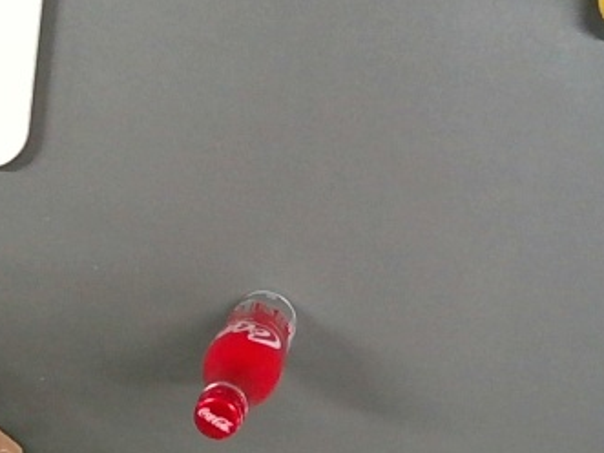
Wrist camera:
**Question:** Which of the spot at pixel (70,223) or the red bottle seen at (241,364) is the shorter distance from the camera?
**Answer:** The red bottle seen at (241,364)

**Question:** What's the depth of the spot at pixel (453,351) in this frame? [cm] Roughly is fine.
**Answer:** Around 57 centimeters

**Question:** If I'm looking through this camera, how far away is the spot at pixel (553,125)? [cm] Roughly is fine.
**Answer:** Around 54 centimeters

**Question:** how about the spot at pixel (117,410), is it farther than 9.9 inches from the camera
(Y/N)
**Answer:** Y

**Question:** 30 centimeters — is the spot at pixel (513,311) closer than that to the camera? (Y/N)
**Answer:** N

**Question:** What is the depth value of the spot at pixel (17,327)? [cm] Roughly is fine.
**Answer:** Around 59 centimeters

